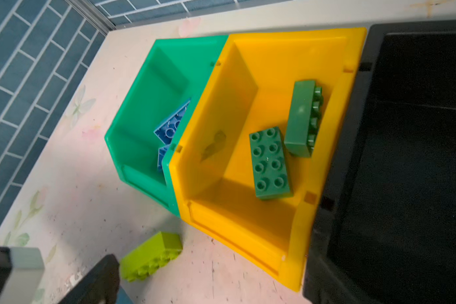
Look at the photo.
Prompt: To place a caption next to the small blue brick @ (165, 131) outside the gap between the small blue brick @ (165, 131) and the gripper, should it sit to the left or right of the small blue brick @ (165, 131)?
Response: left

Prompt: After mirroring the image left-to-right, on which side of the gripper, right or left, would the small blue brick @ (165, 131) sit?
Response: right

